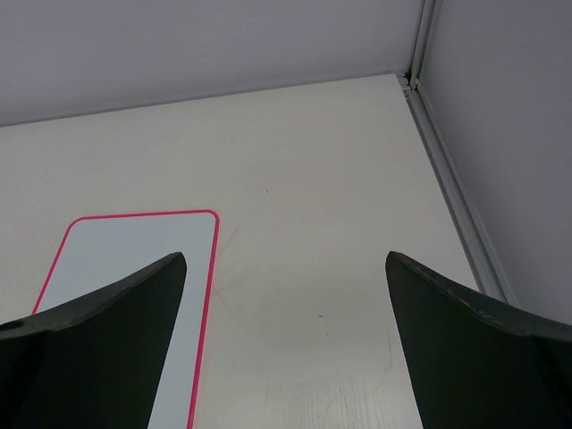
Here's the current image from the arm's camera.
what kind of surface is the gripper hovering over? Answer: plain off-white tabletop
Which sits in front relative to the camera, the surface at (x=365, y=316) or the surface at (x=119, y=196)? Answer: surface at (x=365, y=316)
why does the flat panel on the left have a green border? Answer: The border isn't green, it's pinkish red.
Quick one: depth of the surface at (x=223, y=85)? Measure in centimetres. Answer: 78.4
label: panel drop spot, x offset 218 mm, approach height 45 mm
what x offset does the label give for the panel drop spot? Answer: 218 mm
the board at (x=134, y=259) or the surface at (x=549, y=90) nearer to camera Answer: surface at (x=549, y=90)
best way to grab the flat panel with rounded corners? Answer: lift gently by one edge
